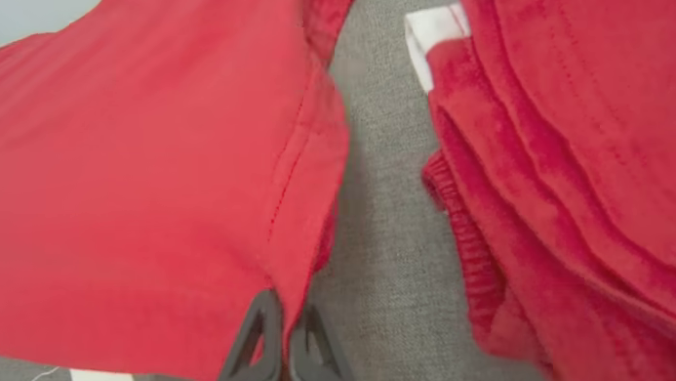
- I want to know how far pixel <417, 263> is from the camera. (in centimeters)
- Approximately 15.8 centimeters.
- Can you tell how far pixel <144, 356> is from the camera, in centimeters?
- Approximately 13.4 centimeters.
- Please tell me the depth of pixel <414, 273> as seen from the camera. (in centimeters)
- Approximately 15.7 centimeters.
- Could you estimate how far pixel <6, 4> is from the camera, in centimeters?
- Approximately 48.2 centimeters.
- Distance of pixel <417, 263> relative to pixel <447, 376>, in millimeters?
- Approximately 37 millimeters.
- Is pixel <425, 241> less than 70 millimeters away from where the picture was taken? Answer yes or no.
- No.
